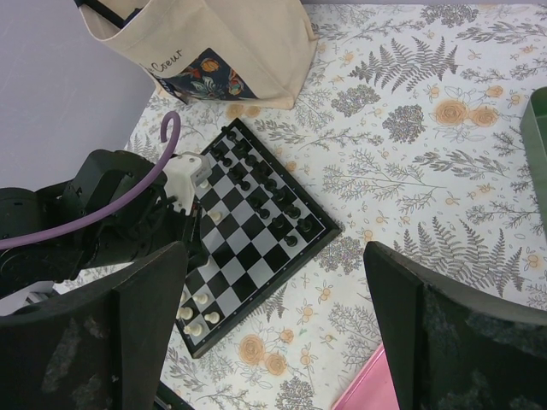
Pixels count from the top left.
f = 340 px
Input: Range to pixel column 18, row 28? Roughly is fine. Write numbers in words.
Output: five hundred fifty-five millimetres
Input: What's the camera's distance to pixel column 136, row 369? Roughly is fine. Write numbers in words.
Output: ninety-nine millimetres
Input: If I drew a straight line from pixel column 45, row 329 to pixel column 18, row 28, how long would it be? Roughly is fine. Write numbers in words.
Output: seven hundred seven millimetres
